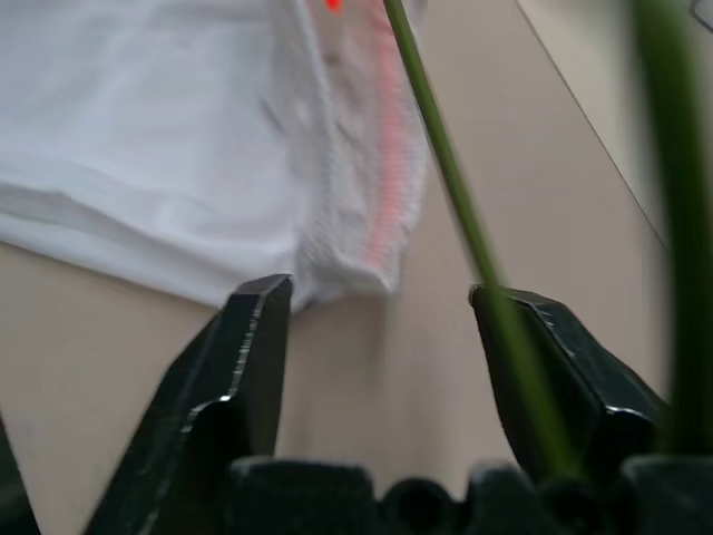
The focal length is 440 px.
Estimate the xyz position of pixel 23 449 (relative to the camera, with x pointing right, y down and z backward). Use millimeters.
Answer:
(-127, 71, -169)

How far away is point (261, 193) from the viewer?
0.224 meters

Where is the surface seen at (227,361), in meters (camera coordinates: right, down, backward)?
(-0.018, 0.014, -0.064)

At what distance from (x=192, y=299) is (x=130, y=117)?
0.104 meters

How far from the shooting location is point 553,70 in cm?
33.1

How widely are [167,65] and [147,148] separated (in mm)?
54

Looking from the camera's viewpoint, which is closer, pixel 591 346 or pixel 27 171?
pixel 591 346

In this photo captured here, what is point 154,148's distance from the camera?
0.222 meters

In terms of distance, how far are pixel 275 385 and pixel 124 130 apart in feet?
0.634

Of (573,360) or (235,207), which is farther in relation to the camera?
(235,207)

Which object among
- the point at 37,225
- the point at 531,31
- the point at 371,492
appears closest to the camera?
the point at 371,492

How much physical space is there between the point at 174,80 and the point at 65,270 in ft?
0.382

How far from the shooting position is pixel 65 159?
205 millimetres

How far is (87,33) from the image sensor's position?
0.231 m

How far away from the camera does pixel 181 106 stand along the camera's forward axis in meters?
0.234

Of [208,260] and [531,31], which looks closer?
[208,260]

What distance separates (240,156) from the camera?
230 mm

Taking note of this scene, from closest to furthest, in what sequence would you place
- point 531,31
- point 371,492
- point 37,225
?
point 371,492 → point 37,225 → point 531,31

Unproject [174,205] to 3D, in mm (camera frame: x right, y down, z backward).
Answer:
(-85, -29, -212)

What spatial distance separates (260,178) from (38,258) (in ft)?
0.344

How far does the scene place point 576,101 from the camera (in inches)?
12.89

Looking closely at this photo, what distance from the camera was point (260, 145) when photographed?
0.765 ft
